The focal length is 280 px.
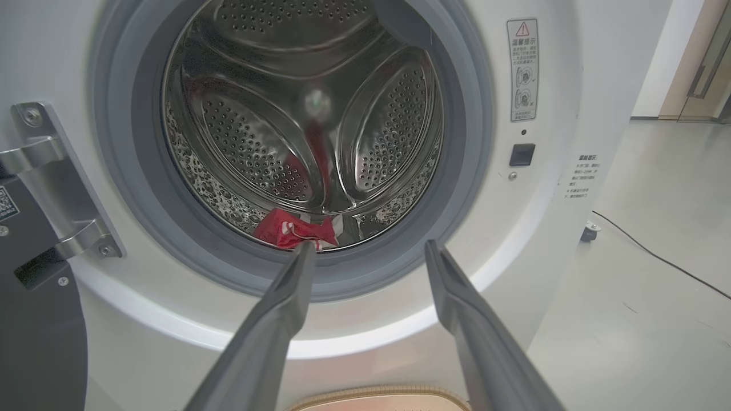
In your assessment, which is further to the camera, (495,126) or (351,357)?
(351,357)

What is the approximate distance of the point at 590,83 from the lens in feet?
0.711

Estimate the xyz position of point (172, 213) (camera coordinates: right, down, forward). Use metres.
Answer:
(-0.179, -0.005, 0.254)

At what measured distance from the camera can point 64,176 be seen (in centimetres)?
21.2

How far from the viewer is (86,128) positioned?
204 mm

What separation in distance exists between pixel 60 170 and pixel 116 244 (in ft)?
0.243

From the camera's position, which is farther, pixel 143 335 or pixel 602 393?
pixel 602 393

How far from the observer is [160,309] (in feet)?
0.944

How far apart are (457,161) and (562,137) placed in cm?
9.3

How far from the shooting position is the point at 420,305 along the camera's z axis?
33.6 centimetres

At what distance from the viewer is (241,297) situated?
12.10 inches

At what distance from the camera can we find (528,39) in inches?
8.17

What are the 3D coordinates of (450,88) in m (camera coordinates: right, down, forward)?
(0.073, -0.112, 0.237)

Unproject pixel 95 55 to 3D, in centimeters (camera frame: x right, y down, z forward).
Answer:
(-18.6, -11.3, 17.9)

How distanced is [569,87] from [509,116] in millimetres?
50

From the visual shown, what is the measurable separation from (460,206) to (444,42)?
5.69 inches

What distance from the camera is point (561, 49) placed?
0.687ft

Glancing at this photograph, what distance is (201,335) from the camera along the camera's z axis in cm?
31.2

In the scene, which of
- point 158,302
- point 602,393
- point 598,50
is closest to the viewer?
point 598,50

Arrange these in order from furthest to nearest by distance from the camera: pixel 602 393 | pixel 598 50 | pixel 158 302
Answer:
1. pixel 602 393
2. pixel 158 302
3. pixel 598 50

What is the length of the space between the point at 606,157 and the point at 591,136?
3.2 cm

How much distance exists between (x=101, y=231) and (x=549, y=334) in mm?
866
